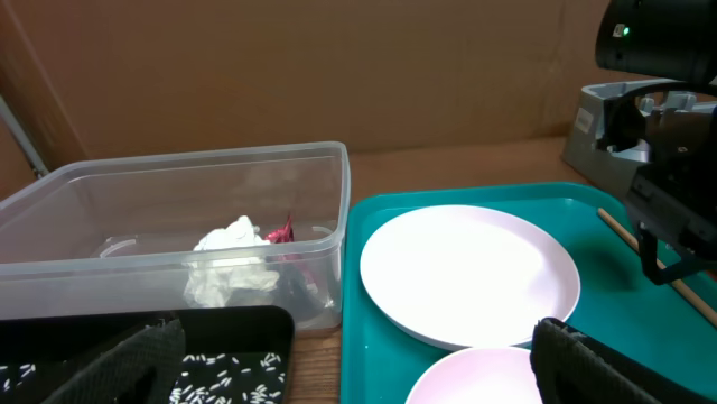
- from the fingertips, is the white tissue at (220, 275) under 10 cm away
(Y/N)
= N
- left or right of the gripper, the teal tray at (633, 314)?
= right
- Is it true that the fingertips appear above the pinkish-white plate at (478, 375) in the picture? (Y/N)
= Y
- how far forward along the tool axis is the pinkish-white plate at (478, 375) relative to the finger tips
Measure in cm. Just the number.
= 8
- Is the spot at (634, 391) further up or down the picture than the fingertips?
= down
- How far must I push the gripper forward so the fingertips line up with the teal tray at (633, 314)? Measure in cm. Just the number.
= 15
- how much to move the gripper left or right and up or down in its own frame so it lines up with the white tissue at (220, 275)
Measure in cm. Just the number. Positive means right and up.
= -10, -8
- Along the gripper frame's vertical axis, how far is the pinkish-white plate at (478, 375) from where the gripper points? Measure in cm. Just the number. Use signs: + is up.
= -12
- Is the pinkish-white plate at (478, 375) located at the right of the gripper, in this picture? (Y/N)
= Y
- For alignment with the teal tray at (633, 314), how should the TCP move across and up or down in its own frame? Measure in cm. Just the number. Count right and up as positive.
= 22, -14
